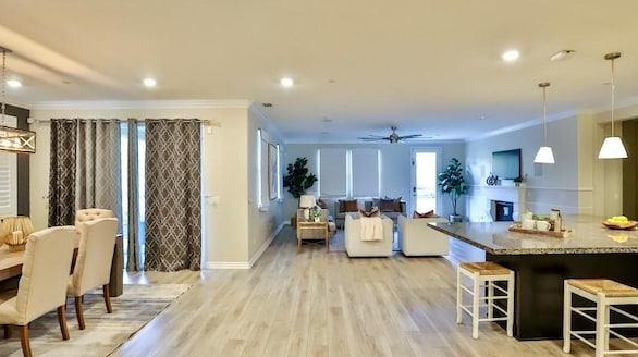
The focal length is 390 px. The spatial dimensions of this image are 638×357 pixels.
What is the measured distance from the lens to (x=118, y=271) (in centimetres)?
454

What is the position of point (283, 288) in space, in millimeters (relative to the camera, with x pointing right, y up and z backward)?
(-443, -1387, -4834)

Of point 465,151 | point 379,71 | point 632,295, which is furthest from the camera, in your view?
point 465,151

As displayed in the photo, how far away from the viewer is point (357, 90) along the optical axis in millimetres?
5159

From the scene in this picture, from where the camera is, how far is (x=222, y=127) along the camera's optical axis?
234 inches

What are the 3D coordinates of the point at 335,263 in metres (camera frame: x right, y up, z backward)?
(0.28, -1.39, -6.27)

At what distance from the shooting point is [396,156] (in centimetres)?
1195

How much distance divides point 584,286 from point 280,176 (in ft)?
27.6

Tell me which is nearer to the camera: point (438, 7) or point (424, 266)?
point (438, 7)

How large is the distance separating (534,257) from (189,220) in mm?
4500

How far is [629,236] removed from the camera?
319 cm

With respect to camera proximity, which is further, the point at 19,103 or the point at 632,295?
the point at 19,103

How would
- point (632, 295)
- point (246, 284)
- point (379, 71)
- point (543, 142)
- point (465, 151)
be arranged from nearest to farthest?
1. point (632, 295)
2. point (379, 71)
3. point (246, 284)
4. point (543, 142)
5. point (465, 151)

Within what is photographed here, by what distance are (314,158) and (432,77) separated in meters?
7.58

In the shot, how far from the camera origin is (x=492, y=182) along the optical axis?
9.74 metres

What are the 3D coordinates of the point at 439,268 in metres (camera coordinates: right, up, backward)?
(1.84, -1.37, -5.86)

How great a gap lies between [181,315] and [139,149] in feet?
9.88

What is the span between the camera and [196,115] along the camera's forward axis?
5938 mm

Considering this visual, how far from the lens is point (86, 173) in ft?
18.9

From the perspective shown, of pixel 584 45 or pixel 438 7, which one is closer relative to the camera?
pixel 438 7

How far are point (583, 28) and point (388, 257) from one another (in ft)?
14.9

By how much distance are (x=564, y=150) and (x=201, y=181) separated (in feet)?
21.0

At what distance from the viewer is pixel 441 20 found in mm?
2912
